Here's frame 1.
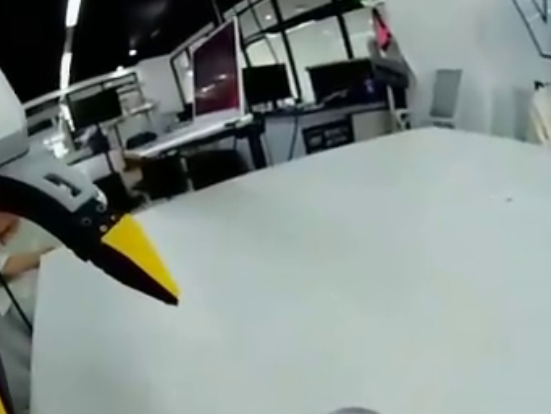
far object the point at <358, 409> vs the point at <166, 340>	The point at <166, 340>.
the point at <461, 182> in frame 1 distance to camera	0.506m.
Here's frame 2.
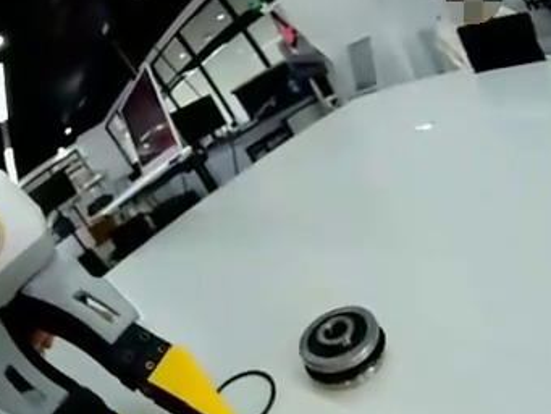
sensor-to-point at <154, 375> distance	0.121m.
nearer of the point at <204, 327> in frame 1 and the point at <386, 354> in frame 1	The point at <386, 354> in frame 1.
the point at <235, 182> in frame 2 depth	0.767m.
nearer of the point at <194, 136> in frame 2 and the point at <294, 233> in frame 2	The point at <294, 233> in frame 2.
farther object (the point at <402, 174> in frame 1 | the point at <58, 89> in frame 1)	The point at <58, 89> in frame 1.
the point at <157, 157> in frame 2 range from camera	0.868m.
